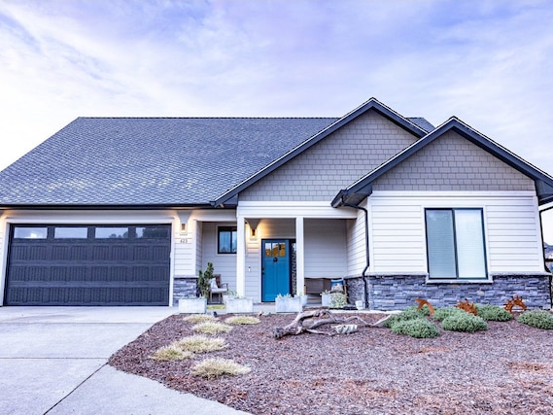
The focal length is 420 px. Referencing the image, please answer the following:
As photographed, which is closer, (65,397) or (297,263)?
(65,397)

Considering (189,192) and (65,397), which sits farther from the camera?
(189,192)

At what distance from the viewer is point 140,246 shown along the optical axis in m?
11.4

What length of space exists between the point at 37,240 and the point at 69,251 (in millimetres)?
1010

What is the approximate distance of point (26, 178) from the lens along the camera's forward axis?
1225 cm

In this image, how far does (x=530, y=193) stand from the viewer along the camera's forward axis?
9.90 m

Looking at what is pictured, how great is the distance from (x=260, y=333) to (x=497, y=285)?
19.4ft

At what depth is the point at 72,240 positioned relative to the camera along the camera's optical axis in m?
11.4

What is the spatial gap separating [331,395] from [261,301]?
898 cm

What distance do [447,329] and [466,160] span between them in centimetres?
476

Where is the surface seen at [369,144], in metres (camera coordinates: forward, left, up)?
(11.28, -2.50, 1.69)

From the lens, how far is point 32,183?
1200 cm

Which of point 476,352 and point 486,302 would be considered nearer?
point 476,352

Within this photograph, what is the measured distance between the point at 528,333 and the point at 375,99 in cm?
663

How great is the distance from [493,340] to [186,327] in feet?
15.6

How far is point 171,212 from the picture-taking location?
11.5 metres

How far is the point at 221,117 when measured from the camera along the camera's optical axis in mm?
16431

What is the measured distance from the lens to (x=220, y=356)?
5046 millimetres

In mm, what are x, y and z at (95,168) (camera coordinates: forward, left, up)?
(12860, 5626, 1210)

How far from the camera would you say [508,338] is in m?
6.26

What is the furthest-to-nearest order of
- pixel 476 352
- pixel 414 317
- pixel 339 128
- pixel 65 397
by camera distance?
1. pixel 339 128
2. pixel 414 317
3. pixel 476 352
4. pixel 65 397

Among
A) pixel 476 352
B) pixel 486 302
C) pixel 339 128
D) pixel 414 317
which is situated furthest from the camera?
pixel 339 128

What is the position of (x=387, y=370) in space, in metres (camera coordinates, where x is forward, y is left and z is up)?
(4.49, -1.18, -1.74)
